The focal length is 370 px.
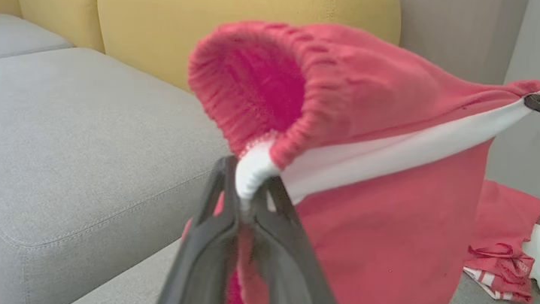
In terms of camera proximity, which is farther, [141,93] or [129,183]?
[141,93]

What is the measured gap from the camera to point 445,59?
0.86 meters

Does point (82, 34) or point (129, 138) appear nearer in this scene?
point (129, 138)

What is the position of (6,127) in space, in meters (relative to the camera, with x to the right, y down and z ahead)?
(-0.574, -0.053, 0.748)

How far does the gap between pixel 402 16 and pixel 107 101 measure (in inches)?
29.28

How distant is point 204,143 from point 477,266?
1.624 feet

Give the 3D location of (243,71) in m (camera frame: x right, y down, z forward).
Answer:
(-0.007, -0.022, 0.100)

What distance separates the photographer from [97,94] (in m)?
0.91

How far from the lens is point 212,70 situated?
101 mm

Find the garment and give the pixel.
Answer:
[401,211]

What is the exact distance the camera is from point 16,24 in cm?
177.8

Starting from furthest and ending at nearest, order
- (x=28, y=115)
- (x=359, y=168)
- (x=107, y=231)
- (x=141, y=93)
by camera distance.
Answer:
(x=141, y=93), (x=28, y=115), (x=107, y=231), (x=359, y=168)

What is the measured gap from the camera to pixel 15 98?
0.87 meters

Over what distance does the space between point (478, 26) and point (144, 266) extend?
2.627 feet

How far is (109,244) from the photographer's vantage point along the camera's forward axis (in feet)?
1.82

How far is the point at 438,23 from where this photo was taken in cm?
84.5

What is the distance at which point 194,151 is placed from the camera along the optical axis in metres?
0.70

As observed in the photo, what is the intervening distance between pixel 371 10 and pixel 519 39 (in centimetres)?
45.5
